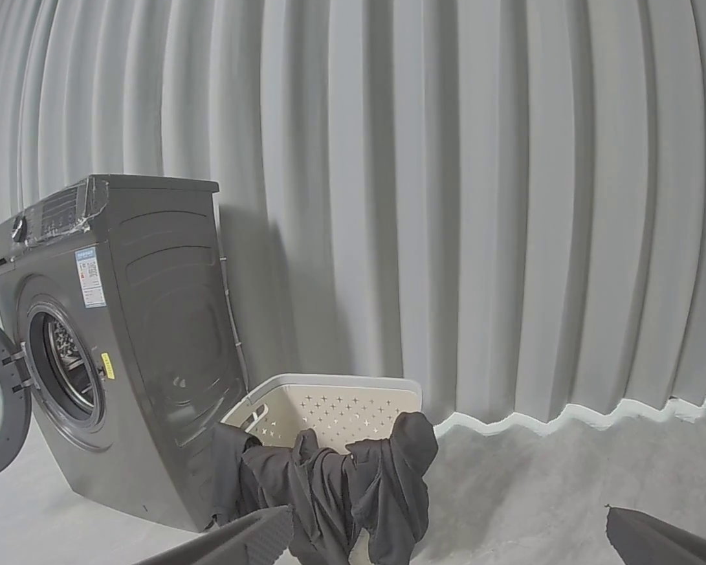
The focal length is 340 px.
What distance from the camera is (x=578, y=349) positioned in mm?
946

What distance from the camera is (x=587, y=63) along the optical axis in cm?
77.7

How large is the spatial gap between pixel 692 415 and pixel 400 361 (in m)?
1.17

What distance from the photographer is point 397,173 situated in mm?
995

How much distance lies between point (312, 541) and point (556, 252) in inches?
37.88

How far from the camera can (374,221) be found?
987 mm

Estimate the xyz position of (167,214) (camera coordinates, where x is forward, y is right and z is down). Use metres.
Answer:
(0.770, -0.434, -0.165)

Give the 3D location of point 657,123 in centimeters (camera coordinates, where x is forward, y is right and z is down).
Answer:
(74.2, 89.4, -55.6)

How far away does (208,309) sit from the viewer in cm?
90.1

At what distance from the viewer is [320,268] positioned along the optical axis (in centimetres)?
109.9

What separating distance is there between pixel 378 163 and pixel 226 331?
25.18 inches

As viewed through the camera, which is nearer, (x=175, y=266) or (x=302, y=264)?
(x=175, y=266)

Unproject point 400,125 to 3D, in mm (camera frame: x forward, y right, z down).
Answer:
(956, 122, -461)

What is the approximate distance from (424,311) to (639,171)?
0.79 meters

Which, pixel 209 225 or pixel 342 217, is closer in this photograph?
pixel 209 225

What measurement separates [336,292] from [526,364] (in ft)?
2.23

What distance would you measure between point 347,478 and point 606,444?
2.903 feet

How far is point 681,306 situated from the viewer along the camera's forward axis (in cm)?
76.8

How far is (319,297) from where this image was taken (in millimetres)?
1108

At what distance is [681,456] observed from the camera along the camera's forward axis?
62.0cm
